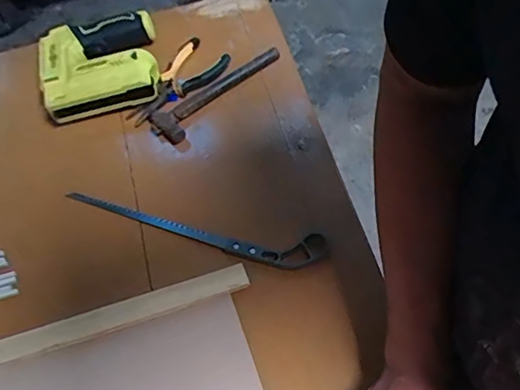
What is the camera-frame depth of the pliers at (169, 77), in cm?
68.2
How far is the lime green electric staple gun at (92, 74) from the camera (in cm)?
67.1
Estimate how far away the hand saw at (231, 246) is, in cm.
57.9
